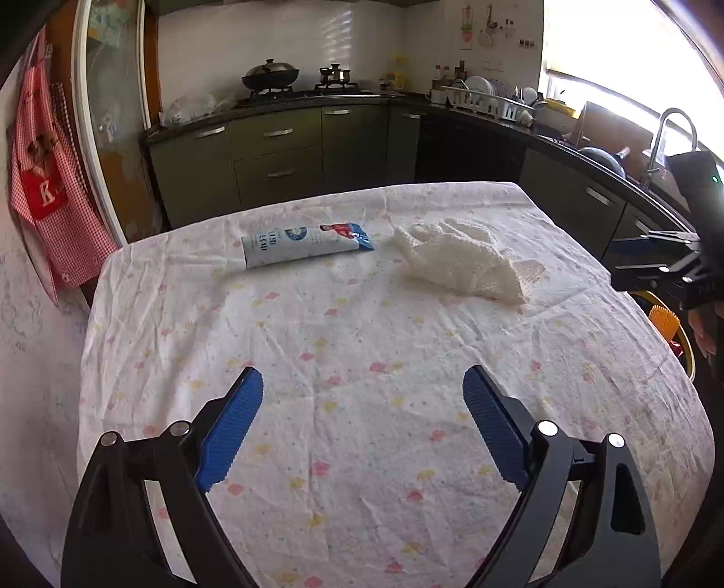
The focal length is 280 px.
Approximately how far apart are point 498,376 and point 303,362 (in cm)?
13.2

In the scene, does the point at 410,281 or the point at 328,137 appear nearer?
the point at 410,281

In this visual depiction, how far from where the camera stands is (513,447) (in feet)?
0.214

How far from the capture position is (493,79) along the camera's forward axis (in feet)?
3.529

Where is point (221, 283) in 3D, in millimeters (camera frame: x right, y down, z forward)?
(-123, -13, 228)

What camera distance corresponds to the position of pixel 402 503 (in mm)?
114

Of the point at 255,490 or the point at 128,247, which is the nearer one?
the point at 255,490

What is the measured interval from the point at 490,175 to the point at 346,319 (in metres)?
1.012

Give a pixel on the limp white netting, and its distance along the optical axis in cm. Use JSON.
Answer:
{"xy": [462, 267], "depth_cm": 22.2}

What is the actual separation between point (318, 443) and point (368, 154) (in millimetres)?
1565

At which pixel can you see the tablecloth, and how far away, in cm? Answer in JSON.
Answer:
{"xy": [362, 344], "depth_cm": 18.9}

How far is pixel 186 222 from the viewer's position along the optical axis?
1196 millimetres

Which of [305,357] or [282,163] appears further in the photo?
[282,163]

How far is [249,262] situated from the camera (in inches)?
9.12

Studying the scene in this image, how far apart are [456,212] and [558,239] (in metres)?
0.159

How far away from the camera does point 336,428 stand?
0.145 m

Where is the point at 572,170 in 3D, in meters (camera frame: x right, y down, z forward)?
(0.660, -0.395, 0.601)

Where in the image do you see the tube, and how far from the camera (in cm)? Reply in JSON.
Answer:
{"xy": [308, 242], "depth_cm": 24.1}

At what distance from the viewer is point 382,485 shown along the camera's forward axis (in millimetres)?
121

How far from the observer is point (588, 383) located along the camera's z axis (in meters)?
0.158
